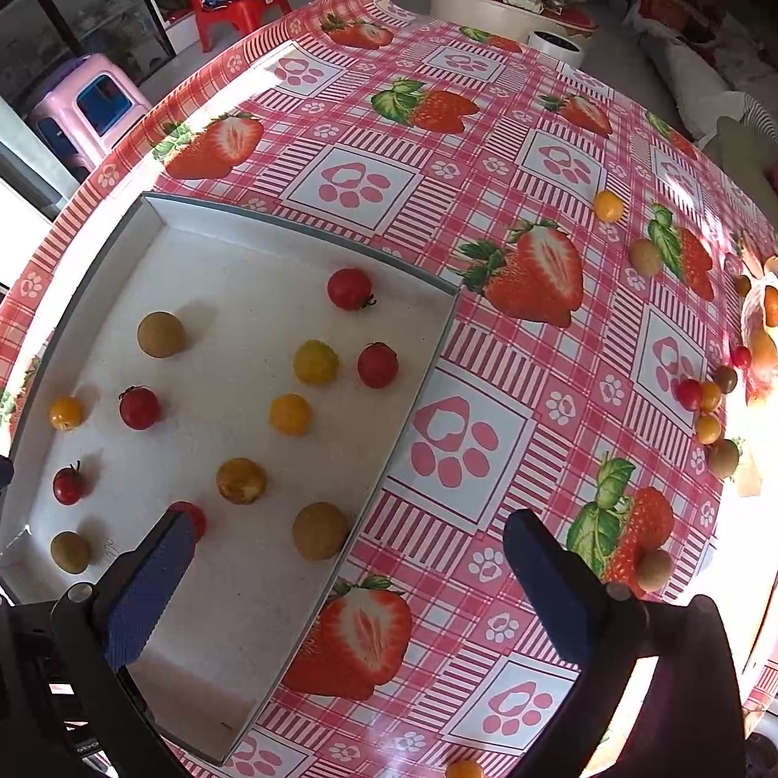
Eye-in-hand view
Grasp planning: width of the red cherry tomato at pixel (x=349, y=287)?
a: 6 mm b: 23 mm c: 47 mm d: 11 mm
b
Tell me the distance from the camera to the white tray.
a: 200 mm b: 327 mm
a
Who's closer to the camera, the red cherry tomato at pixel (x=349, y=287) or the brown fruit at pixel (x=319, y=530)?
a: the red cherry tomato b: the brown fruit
b
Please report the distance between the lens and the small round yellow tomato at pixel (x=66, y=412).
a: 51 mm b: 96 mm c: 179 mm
c
